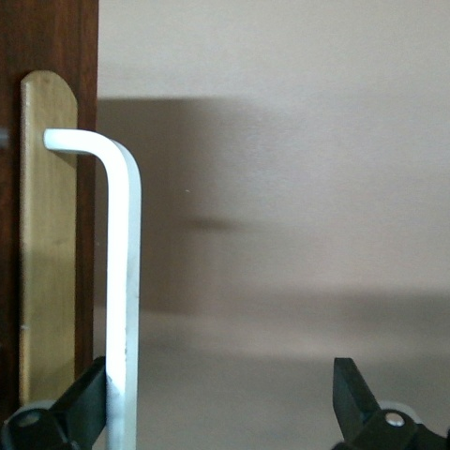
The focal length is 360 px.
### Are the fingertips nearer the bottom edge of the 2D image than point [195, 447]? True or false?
False

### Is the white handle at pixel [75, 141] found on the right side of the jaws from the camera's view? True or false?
False

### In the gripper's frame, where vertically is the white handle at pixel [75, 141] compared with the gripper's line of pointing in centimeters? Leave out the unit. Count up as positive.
9.7

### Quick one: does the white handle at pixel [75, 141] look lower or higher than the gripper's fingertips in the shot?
Higher

